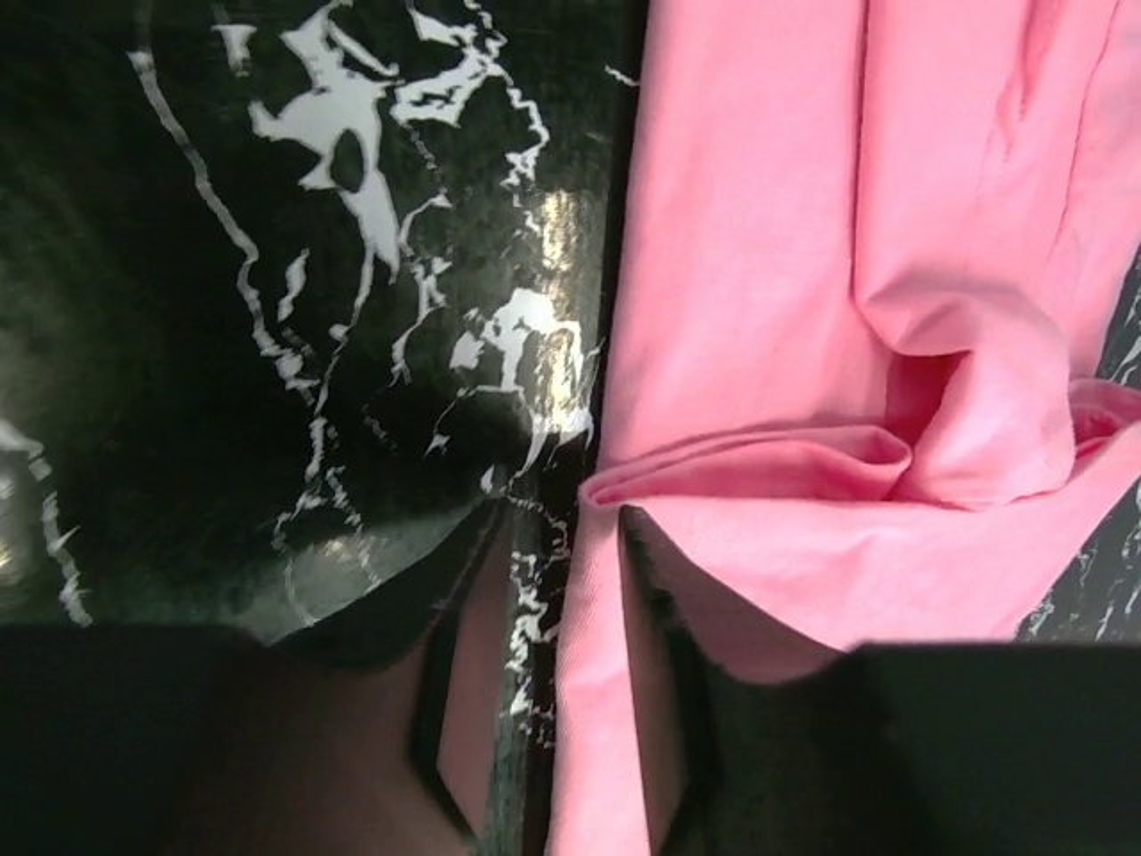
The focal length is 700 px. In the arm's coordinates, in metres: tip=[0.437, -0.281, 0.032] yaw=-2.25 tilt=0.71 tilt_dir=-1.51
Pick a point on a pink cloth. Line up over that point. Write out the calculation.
Pink cloth: at (885, 222)
Where the gripper would land: (526, 492)
Gap right in the image ≈ 0.094 m
Gap up in the image ≈ 0.058 m
Image right, in the arm's axes = (cos(yaw), sin(yaw)) = (cos(-2.25), sin(-2.25)) = (-0.628, -0.778)
Image up, in the arm's axes = (-sin(yaw), cos(yaw)) = (0.778, -0.628)
Move = gap right × image right + gap up × image up = 0.094 × (-0.628, -0.778) + 0.058 × (0.778, -0.628) = (-0.014, -0.110) m
Target = tip + move = (0.437, -0.281) + (-0.014, -0.110) = (0.423, -0.391) m
Distance to move = √((-0.014)² + (-0.110)²) = 0.111 m
Lined up before the move (within 0.02 m)? 0.111 ≥ 0.02, so no
